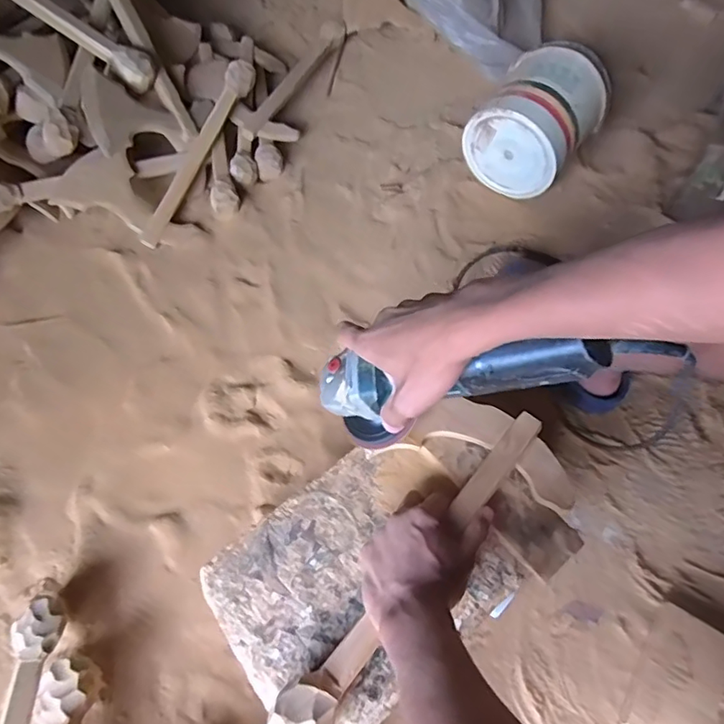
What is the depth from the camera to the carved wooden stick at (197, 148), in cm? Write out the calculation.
Edges: (247, 62), (151, 247)
Actual size parallel to the image plane ~ 38.1 cm
Size in pixels = sqrt((247 - 151)**2 + (247 - 62)**2) = 208 px
Focal length ~ 530 px
Distance = focal length * actual size / size in pixels = 530 * 38.1 / 208 = 97.1 cm
